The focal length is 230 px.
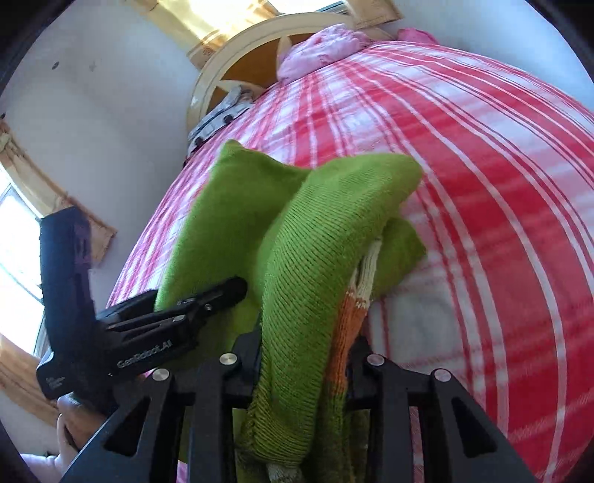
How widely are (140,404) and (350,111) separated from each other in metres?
0.449

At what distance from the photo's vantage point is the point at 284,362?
3.13 inches

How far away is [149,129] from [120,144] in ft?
1.045

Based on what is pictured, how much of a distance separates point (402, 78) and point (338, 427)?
0.538 metres

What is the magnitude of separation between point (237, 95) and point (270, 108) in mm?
786

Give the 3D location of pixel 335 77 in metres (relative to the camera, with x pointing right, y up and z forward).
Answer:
(0.125, 0.594, 0.588)

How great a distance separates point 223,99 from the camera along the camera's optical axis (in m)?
1.421

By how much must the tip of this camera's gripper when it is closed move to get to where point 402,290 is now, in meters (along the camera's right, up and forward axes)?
(0.065, 0.013, 0.004)

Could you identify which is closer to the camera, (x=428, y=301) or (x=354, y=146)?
(x=428, y=301)

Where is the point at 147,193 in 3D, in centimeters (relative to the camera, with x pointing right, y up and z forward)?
(-137.0, 55.2, 167.8)

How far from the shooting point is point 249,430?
0.220ft

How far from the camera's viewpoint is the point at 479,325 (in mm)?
91

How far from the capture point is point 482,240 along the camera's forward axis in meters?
0.114

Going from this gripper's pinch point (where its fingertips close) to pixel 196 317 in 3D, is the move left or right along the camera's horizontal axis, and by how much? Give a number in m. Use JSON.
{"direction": "left", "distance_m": 0.065}

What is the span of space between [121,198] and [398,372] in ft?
7.085

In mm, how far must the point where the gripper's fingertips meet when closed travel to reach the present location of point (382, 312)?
52

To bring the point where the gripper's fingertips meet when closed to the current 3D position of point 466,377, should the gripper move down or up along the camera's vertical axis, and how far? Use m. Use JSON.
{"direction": "down", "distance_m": 0.028}

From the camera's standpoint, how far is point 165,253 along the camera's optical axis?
1.581ft

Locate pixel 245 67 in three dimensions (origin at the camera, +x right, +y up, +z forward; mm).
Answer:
(-390, 1376, 1219)

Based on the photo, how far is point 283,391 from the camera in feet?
0.246

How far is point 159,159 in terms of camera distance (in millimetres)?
1561

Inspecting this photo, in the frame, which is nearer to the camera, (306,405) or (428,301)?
(306,405)

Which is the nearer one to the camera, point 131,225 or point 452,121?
point 452,121

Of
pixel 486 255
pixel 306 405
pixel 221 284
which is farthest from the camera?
pixel 221 284

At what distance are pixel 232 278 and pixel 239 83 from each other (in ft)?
5.914

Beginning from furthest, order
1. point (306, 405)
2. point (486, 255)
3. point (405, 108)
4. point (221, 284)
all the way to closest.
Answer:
point (405, 108), point (221, 284), point (486, 255), point (306, 405)

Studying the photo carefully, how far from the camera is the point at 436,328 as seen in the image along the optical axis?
0.352 feet
